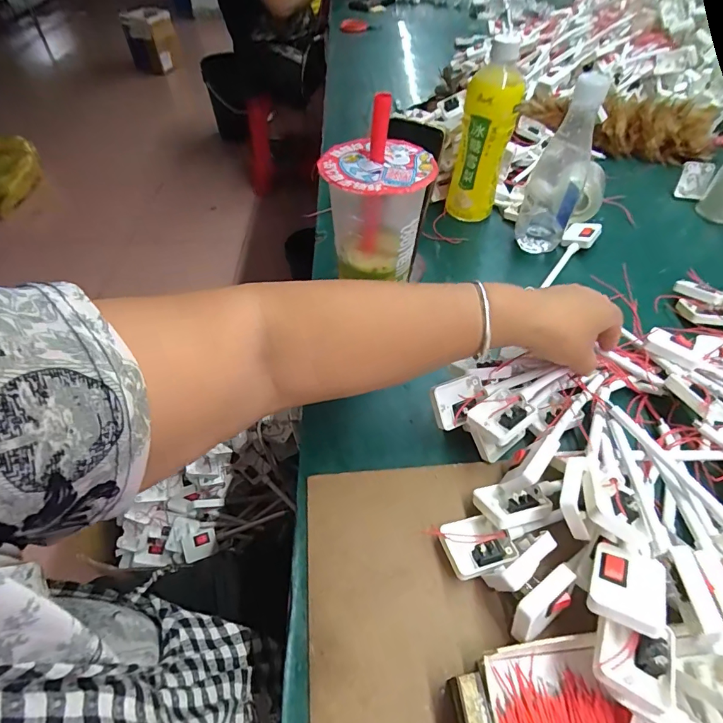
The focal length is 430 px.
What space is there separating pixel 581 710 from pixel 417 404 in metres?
0.242

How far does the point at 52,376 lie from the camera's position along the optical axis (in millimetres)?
158

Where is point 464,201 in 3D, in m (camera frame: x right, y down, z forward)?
(0.139, -0.215, 0.580)

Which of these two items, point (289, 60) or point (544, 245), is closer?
point (544, 245)

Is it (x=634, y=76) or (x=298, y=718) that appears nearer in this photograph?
(x=298, y=718)

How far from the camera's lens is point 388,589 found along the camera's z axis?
0.303 m

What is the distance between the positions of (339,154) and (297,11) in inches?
71.95

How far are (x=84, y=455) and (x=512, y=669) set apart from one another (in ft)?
0.905

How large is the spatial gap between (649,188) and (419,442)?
57.8 cm

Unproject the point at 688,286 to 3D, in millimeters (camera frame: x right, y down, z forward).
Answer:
(363, -83, 478)

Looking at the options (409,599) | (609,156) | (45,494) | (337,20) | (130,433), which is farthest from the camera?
(337,20)

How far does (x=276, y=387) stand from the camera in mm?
267

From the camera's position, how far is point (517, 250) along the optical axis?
1.871 feet

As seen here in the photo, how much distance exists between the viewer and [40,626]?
158mm

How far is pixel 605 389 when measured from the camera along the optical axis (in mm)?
389

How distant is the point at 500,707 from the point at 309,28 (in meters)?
2.192

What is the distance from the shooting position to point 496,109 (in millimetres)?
483

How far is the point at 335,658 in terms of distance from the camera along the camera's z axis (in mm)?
278

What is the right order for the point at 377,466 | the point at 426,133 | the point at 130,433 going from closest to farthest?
the point at 130,433
the point at 377,466
the point at 426,133

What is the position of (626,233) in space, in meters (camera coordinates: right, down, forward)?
(0.354, -0.170, 0.575)

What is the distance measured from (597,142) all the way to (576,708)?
2.547ft

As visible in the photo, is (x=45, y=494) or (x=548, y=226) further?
(x=548, y=226)

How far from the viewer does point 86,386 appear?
16.7 cm
